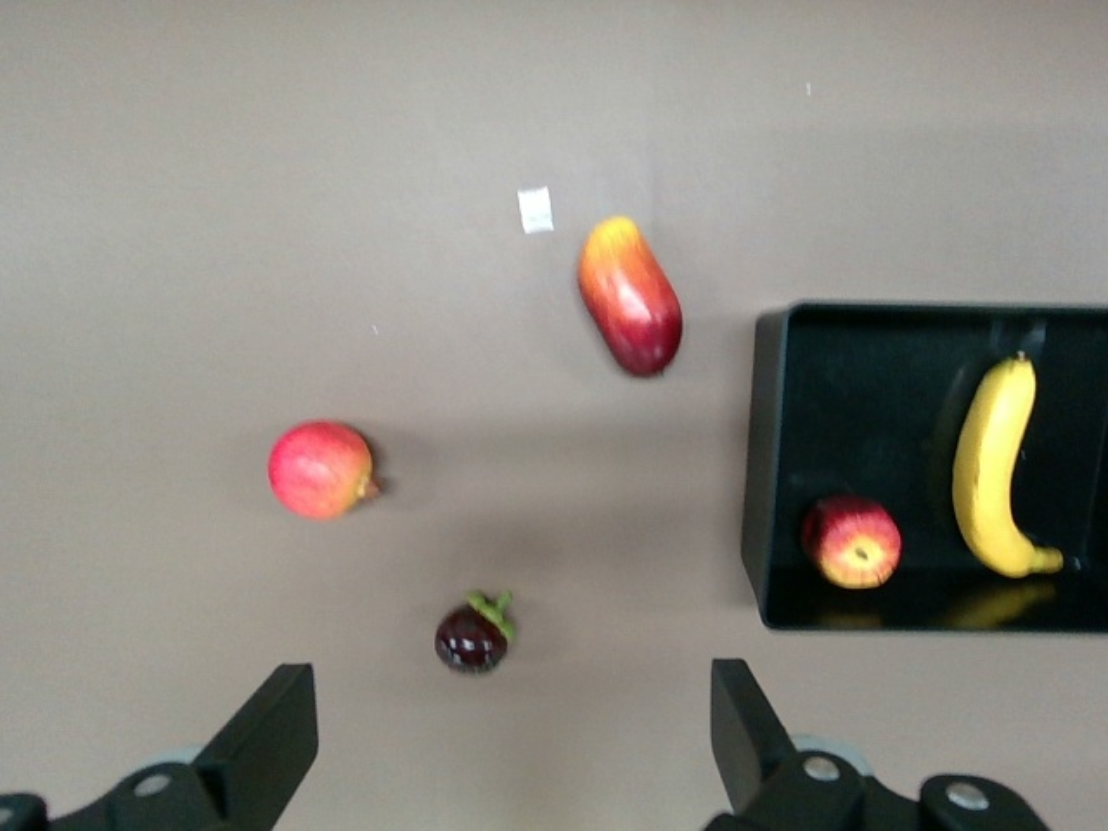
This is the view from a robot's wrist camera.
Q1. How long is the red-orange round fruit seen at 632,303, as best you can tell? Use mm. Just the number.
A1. 113

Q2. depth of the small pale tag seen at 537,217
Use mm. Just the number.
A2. 528

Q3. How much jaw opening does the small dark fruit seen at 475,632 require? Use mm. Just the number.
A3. 63

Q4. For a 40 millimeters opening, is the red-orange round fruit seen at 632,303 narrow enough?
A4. Nope

